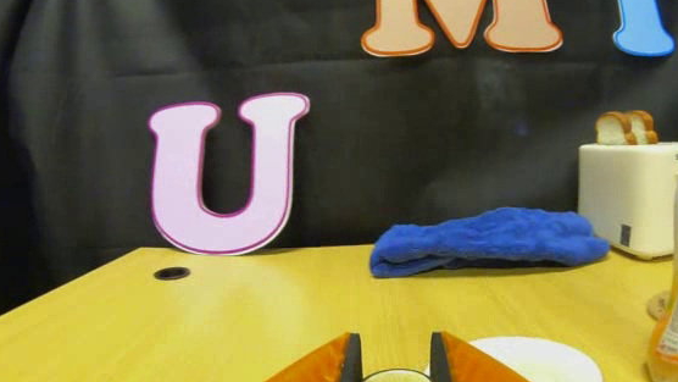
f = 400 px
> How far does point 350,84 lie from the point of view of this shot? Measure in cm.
62.2 cm or so.
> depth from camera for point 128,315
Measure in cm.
Estimated at 36.9 cm.
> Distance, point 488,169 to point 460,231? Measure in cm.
Roughly 19.9 cm in a straight line.
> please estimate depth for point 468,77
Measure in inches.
Its depth is about 23.5 in.
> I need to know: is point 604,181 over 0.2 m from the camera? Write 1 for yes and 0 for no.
1
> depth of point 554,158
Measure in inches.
Depth: 23.6 in.
